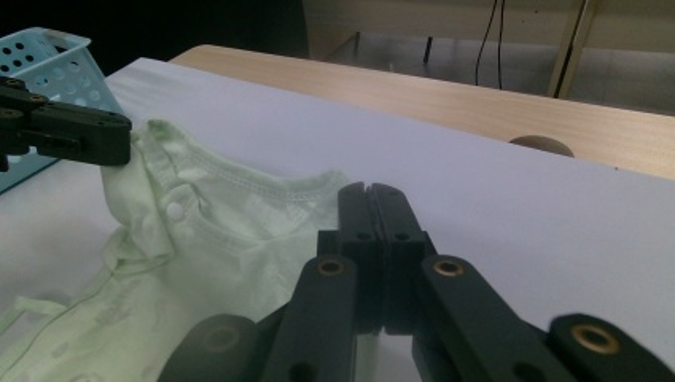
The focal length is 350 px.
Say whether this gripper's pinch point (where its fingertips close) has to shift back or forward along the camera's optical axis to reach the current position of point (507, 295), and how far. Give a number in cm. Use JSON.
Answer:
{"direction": "forward", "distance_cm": 6.2}

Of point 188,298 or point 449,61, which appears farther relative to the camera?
point 449,61

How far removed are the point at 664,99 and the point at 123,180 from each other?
1.670 m

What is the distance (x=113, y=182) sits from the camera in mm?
183

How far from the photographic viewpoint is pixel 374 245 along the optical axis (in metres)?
0.079

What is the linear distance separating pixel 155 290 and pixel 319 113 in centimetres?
20.2

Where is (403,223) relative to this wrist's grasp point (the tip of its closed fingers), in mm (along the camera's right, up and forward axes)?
(7, -2, -28)

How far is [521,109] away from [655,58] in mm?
1599

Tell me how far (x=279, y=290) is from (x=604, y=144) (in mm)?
267

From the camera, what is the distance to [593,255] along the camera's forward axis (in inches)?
7.13

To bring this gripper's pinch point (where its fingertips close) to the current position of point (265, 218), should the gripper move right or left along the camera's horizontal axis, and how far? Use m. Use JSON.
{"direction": "left", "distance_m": 0.046}

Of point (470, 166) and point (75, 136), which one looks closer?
point (75, 136)

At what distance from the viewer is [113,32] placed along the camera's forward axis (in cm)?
76.9

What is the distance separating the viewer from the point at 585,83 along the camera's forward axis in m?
1.361

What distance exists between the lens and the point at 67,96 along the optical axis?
0.331m

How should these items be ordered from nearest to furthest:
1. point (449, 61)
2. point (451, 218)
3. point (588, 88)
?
point (451, 218), point (588, 88), point (449, 61)

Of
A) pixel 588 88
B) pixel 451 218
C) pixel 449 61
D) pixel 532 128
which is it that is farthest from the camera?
pixel 449 61

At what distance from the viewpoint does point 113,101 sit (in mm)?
366

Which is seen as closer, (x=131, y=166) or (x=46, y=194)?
(x=131, y=166)

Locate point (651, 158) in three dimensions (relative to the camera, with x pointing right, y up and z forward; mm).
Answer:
(227, 23, 247)

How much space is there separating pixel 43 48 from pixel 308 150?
0.405 metres

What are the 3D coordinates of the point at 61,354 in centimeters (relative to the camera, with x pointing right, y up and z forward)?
(-14.3, -8.5, 17.8)

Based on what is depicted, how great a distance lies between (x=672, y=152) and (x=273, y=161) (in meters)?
0.297

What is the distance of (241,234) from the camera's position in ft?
0.594

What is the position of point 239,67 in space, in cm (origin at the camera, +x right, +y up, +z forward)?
(-13.6, 17.2, 48.4)

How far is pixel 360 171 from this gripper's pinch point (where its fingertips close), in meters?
0.149

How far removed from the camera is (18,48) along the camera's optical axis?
1.434 ft
